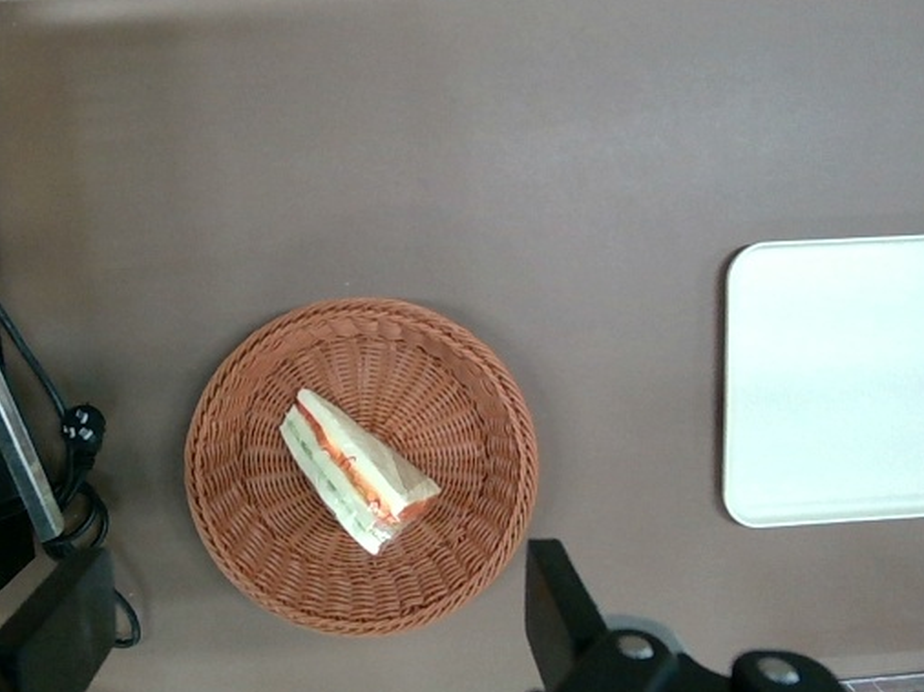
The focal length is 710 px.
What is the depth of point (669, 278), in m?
0.630
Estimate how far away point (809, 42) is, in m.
0.608
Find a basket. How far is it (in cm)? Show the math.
Position in the image: (234, 501)
Opposite edges: (185, 467), (537, 467)
Span in the image = 537 − 185 = 352 px
Real span ≈ 29.3 cm
Distance = focal length × real span / span in the image = 710 × 29.3 / 352 = 59.1 cm
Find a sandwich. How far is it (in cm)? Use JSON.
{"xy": [357, 470], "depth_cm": 54.4}
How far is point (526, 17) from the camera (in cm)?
59.7
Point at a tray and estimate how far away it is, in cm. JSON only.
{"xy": [855, 384], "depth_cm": 64.6}
